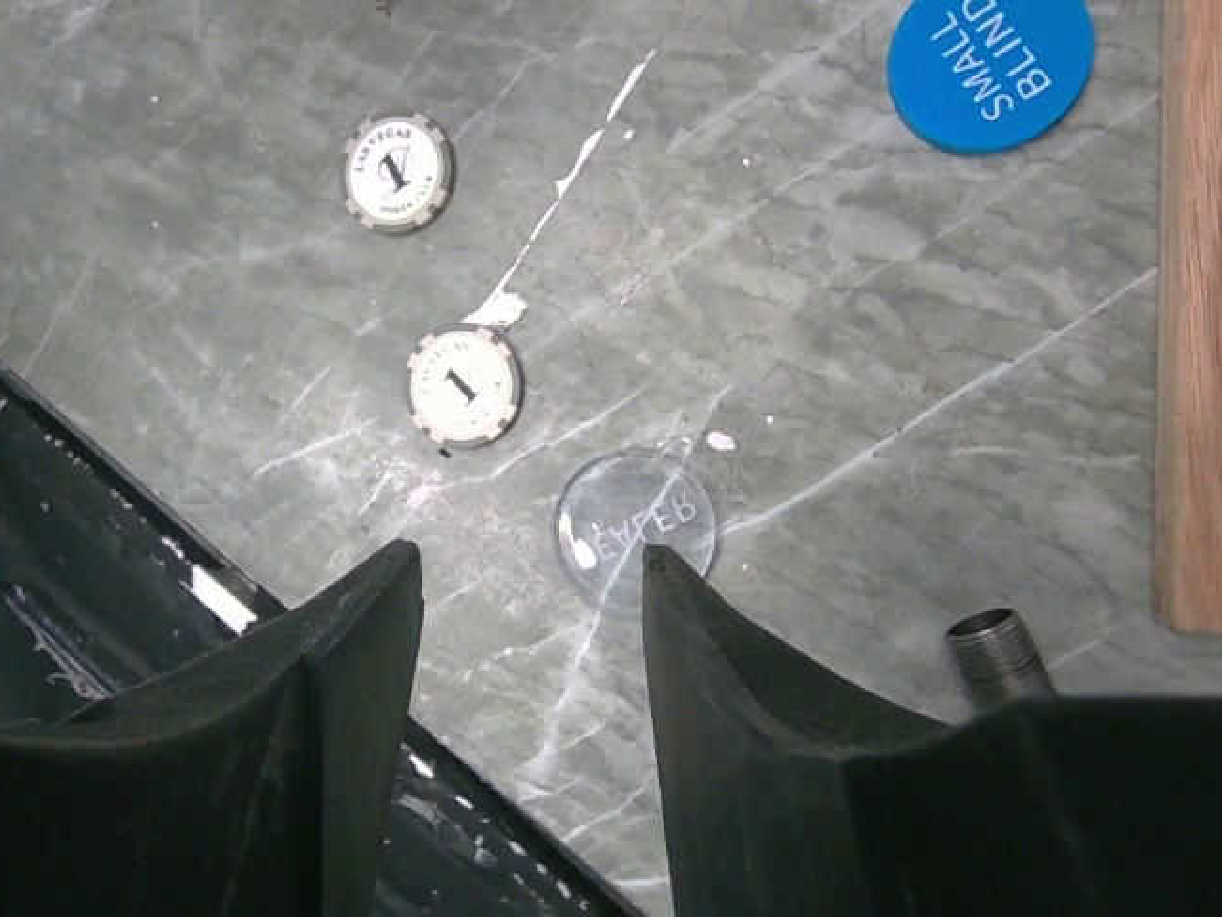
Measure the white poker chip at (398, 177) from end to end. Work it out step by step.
Physical size ≈ 3.9 cm
Edges: (398, 113), (398, 234)
Size in pixels = 234 − 113 = 121 px
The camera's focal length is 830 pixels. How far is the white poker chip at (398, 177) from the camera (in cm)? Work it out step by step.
Distance from the camera = focal length × physical size / size in pixels = 830 × 3.9 / 121 = 26.8 cm
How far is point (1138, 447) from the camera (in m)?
0.219
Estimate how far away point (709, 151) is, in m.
0.245
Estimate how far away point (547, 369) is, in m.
0.261
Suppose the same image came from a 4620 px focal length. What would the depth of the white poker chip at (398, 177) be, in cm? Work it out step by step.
Distance from the camera = focal length × physical size / size in pixels = 4620 × 3.9 / 121 = 148.9 cm
